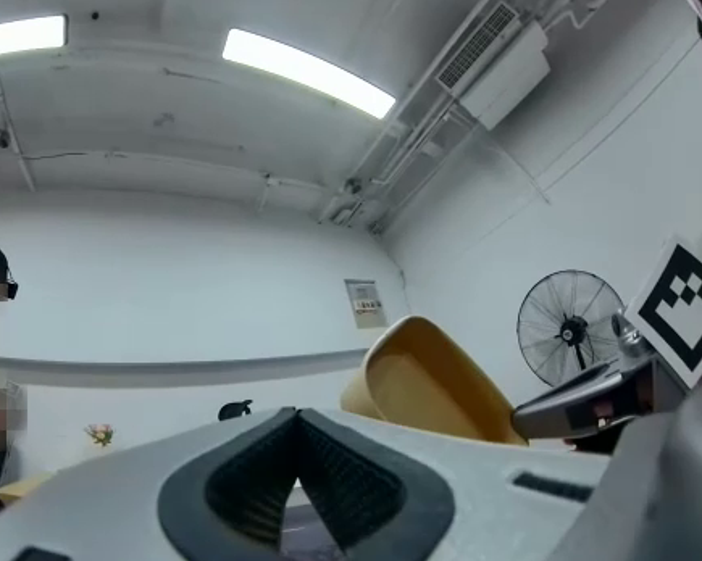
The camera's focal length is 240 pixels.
Q: What is the Euclidean distance between pixel (154, 239) and pixel (84, 295) in m? Number only.
A: 0.74
Q: Guess how far pixel (451, 279) is from the lens. Answer in m. Number only.
A: 2.70
Q: Which has more distance from the camera: pixel (154, 239) or pixel (84, 295)?
A: pixel (154, 239)
